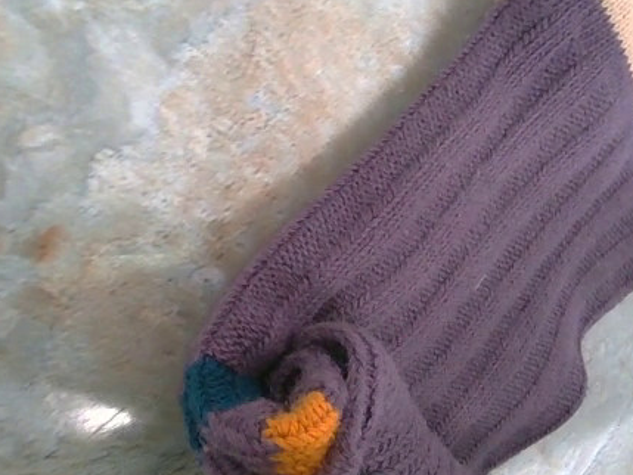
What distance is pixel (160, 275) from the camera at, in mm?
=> From where the picture was taken, pixel (160, 275) is about 86 mm away.
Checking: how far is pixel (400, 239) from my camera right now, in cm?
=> Measured from the camera, pixel (400, 239) is 10.8 cm away.
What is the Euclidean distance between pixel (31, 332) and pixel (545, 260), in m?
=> A straight line from pixel (31, 332) to pixel (545, 260) would be 0.109 m long.
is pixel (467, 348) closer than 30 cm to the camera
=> Yes.
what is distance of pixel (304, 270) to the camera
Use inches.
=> The estimated depth of pixel (304, 270) from the camera is 3.8 in.
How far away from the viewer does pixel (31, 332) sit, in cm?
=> From the lens, pixel (31, 332) is about 7.6 cm away.
